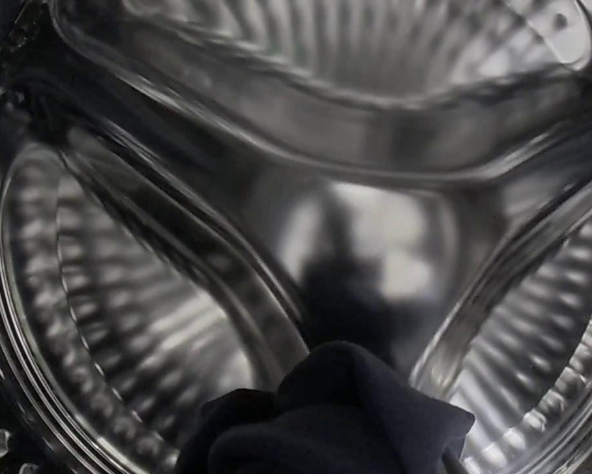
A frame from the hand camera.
measured depth of point [98, 261]: 17.2 cm
point [128, 266] depth estimate: 17.0 cm
point [175, 323] z-depth: 17.2 cm
point [132, 278] depth value: 17.1 cm
3D distance between point [98, 261] and point [132, 278]: 2.2 cm
